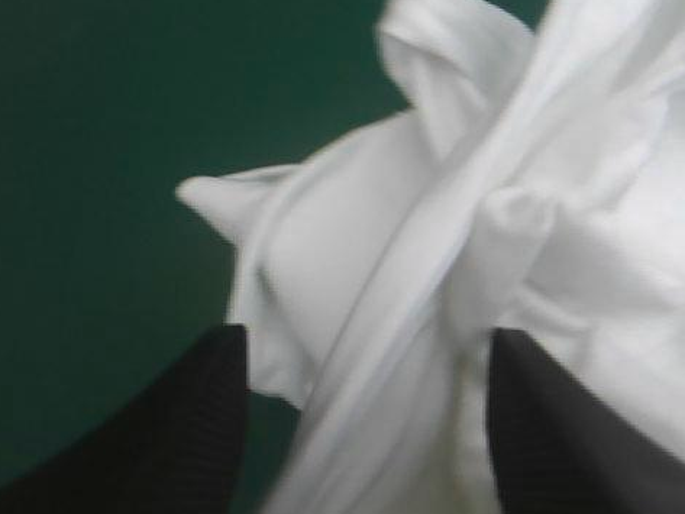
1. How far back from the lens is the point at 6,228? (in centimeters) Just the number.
26.8
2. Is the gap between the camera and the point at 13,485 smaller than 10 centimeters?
yes
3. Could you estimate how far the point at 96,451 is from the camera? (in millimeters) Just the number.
83
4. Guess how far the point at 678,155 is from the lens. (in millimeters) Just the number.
158
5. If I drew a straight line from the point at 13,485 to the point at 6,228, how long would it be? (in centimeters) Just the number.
21.4
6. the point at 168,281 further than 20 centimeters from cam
yes
